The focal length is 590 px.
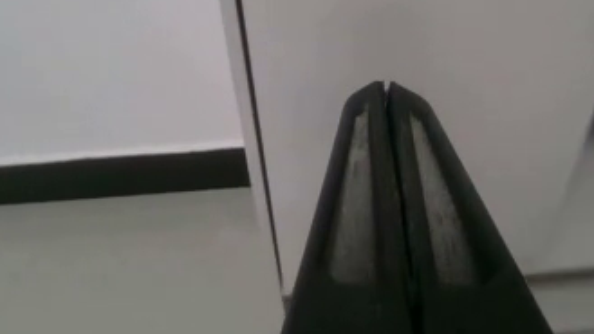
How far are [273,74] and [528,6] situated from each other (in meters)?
0.166

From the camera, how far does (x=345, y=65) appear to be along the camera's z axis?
0.375m

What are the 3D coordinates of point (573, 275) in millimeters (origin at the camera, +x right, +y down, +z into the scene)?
(341, 134, 718)

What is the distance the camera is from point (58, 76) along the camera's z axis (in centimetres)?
73.8

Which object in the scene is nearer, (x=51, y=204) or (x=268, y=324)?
(x=268, y=324)

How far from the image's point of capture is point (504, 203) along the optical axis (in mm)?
498

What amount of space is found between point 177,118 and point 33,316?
0.300 meters

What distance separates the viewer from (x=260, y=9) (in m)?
0.339

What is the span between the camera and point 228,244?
0.811m

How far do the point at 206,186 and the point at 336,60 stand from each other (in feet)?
1.716

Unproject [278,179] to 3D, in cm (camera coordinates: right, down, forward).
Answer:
(-1.3, 0.9, 44.4)

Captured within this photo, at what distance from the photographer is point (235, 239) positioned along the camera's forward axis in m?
0.817

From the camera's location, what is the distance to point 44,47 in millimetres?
708

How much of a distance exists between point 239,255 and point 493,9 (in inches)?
20.86

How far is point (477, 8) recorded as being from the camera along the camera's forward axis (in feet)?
1.162

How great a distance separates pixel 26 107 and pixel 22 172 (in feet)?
0.365

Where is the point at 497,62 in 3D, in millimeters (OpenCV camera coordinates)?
(135, -70, 387)

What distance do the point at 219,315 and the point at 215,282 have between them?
46mm

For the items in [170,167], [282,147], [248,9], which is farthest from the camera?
[170,167]

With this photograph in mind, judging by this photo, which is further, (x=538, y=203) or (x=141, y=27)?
(x=141, y=27)

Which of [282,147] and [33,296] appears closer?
[282,147]

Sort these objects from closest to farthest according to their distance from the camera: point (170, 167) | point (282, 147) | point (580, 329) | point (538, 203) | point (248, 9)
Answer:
point (248, 9), point (282, 147), point (538, 203), point (580, 329), point (170, 167)

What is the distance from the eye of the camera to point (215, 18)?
0.682m
